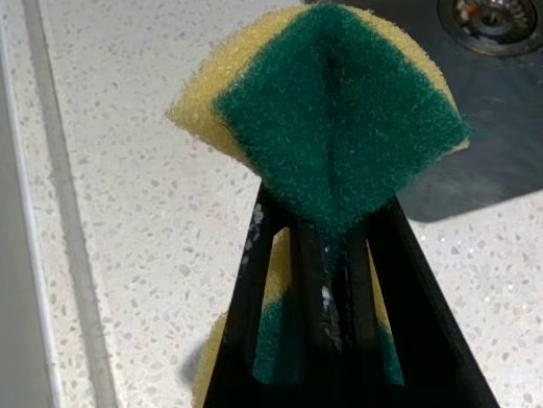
1. If I'm looking through this camera, how far away is the surface at (x=114, y=201)? Round it.
Maybe 14 inches.
2. Is the surface at (x=74, y=290) nearer to the point the photo was taken from than the surface at (x=161, y=137)? Write 1 for yes and 0 for no.
1
3. For the log: distance between the surface at (x=213, y=32) and the surface at (x=128, y=340)? Round it.
It's about 7 inches.
4. Which has more distance from the camera: the surface at (x=535, y=144) or the surface at (x=218, y=4)?
The more distant is the surface at (x=535, y=144).
5. how much deeper in the frame is the surface at (x=213, y=32) than the surface at (x=128, y=340)
Round it.
The gap is 3 inches.
6. Could you work out the distance between the surface at (x=74, y=290) and the surface at (x=161, y=137)? Round it.
That's roughly 4 inches.
7. Work out how far the surface at (x=535, y=144) is from the surface at (x=114, y=201). Round it.
They're about 17 inches apart.
